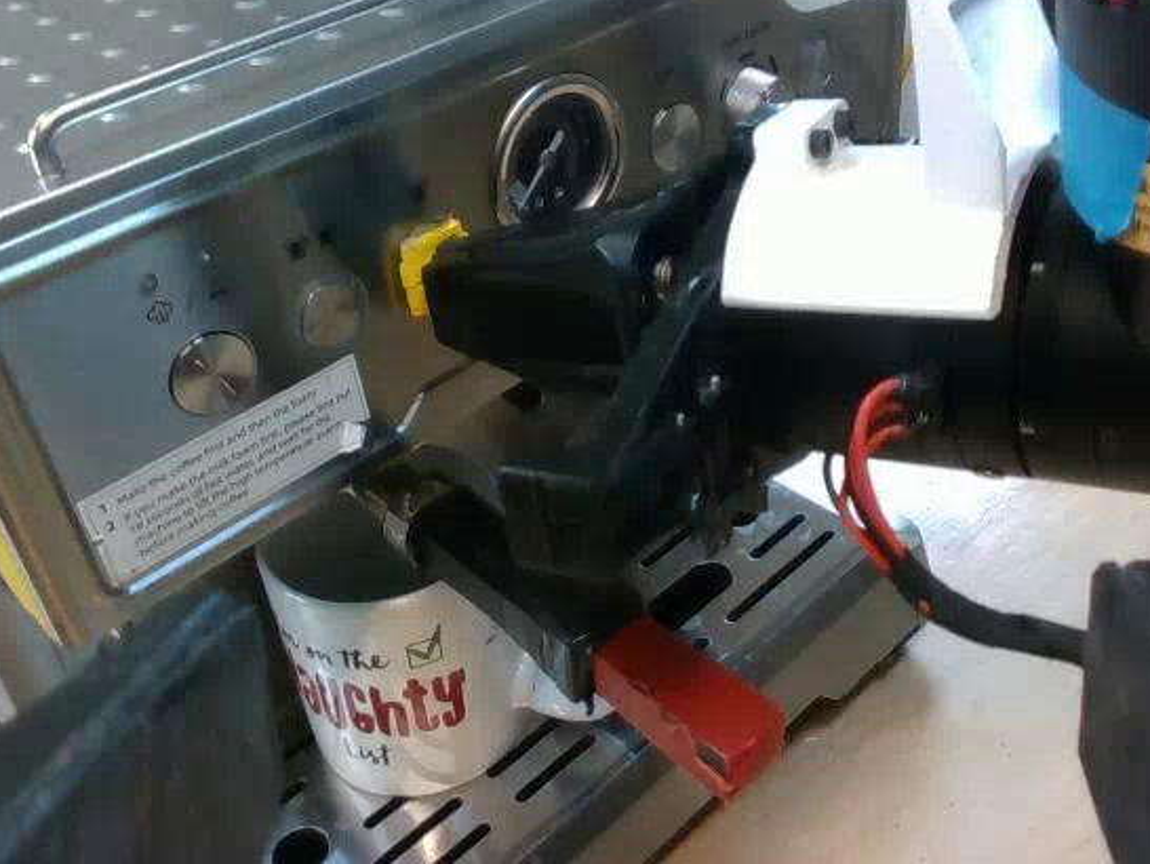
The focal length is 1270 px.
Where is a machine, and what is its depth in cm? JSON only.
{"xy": [137, 66], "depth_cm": 29.1}
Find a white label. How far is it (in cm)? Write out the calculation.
Pixel: (234, 464)
Edge pixels: (97, 548), (366, 402)
Span in pixels = √((366 - 97)² + (548 - 402)²) = 306 px
Real span ≈ 6.9 cm
Distance from the camera = focal length · real span / span in pixels = 1270 · 6.9 / 306 = 28.6 cm
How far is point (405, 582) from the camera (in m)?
0.398
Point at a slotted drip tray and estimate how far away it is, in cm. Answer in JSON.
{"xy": [582, 761], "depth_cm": 45.7}
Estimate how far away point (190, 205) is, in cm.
25.8
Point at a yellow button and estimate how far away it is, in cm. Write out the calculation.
Pixel: (424, 256)
Edge pixels: (402, 298), (443, 219)
Span in pixels = √((443 - 402)² + (298 - 219)²) = 89 px
Real span ≈ 2.2 cm
Distance from the camera = focal length · real span / span in pixels = 1270 · 2.2 / 89 = 31.4 cm
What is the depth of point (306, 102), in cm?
27.4
